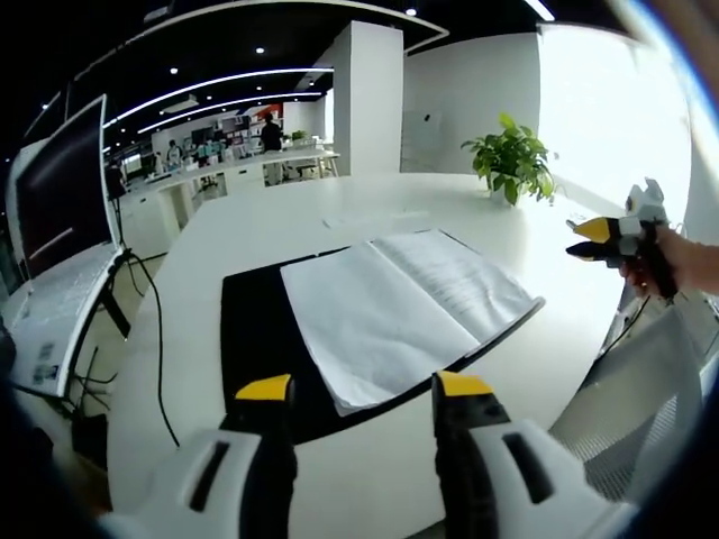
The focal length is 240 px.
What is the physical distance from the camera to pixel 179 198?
2242 mm

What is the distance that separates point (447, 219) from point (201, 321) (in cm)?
63.1

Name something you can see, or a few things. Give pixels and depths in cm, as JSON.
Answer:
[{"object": "potted plant", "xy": [515, 158], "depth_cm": 66.3}]

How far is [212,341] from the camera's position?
26.4 cm

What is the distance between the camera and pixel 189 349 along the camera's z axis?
0.246m

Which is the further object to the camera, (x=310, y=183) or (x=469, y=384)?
(x=310, y=183)

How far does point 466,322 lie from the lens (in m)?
0.286

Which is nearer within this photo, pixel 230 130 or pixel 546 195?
pixel 546 195

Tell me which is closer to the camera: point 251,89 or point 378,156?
point 378,156

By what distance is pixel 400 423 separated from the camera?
0.190m

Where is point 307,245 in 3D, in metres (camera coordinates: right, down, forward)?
(-0.117, -0.050, 0.492)

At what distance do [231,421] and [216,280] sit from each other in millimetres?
395

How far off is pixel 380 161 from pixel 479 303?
2.953 metres

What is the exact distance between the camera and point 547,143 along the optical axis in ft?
5.182

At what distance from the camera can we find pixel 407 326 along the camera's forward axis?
0.290 m

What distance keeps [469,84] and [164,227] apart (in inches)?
156.13

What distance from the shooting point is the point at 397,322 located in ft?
0.970

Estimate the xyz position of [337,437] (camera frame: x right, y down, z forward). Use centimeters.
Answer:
(-2.3, 15.6, 17.8)
